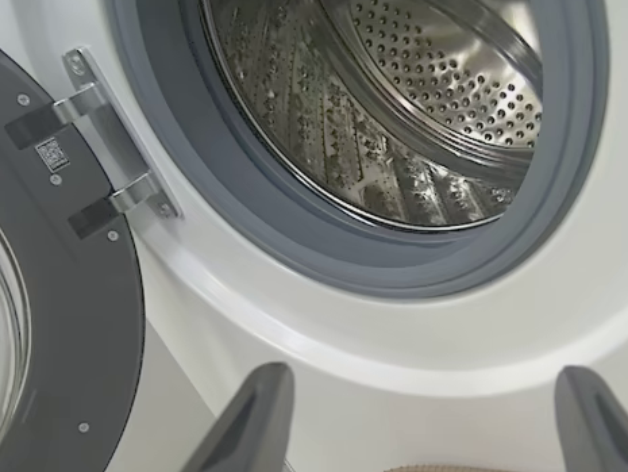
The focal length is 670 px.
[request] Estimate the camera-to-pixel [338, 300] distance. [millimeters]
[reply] 506
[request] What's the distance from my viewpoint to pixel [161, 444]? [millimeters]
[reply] 926
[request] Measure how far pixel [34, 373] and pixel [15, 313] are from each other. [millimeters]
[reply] 45
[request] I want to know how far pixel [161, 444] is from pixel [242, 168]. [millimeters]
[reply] 555
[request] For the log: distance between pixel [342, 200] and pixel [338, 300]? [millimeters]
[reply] 84
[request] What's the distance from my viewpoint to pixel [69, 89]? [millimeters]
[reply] 516
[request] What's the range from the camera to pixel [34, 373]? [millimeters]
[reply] 478
